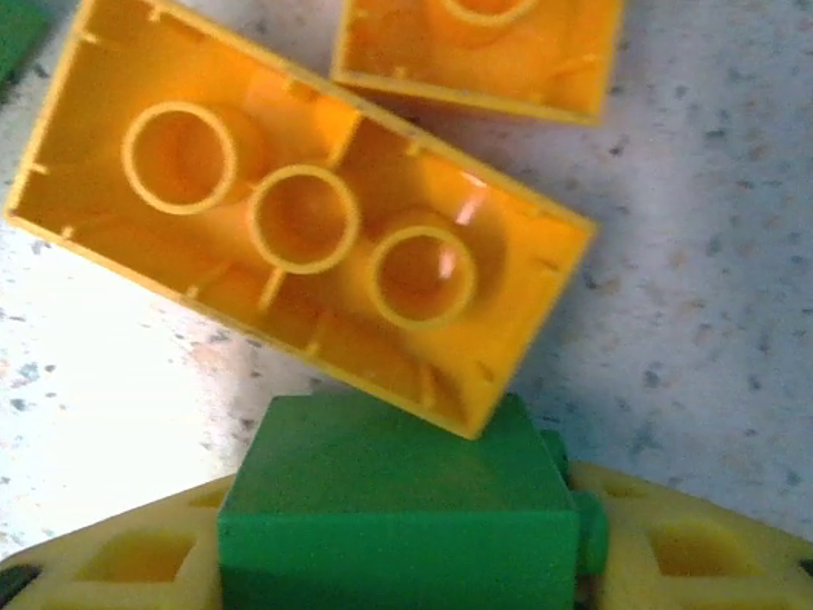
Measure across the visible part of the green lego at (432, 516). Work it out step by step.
True size ≈ 4.4 cm
Edge pixels: (219, 516), (604, 516)
Size in the image = 604 - 219 = 385 px
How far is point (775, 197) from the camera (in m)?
0.095
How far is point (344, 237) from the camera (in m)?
0.074
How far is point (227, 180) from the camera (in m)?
0.070
